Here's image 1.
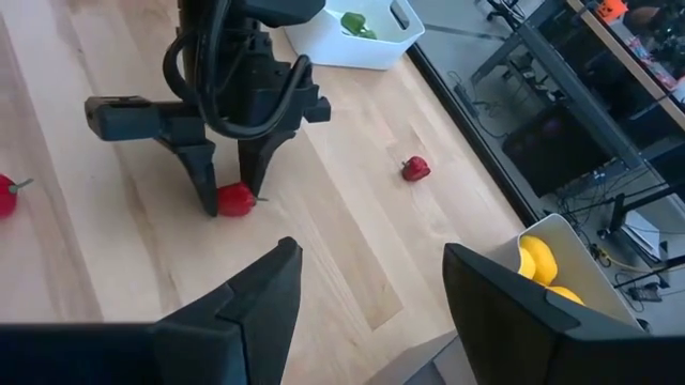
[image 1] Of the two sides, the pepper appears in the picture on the left.
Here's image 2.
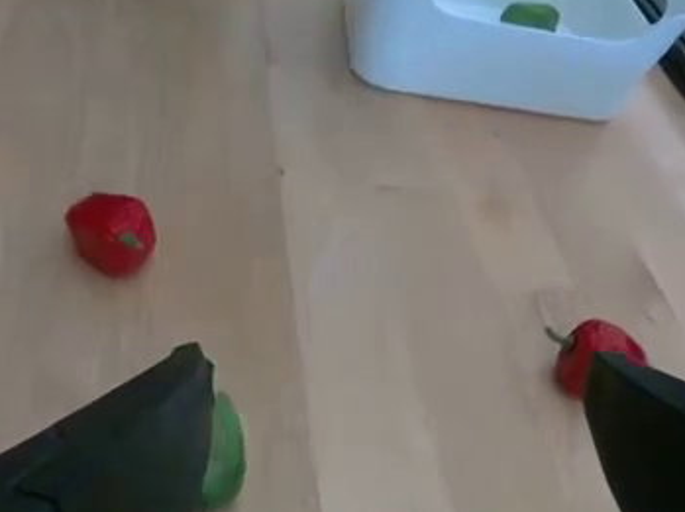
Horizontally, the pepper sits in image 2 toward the left.
